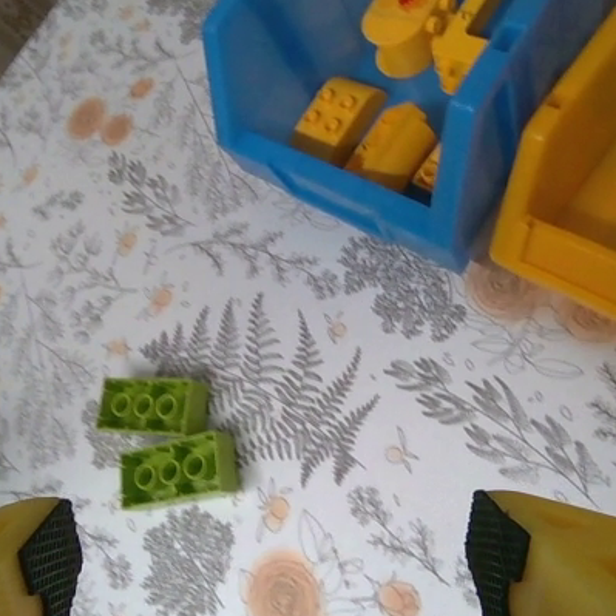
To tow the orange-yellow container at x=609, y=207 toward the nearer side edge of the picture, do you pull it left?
no
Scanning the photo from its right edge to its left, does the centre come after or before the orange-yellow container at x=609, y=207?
after
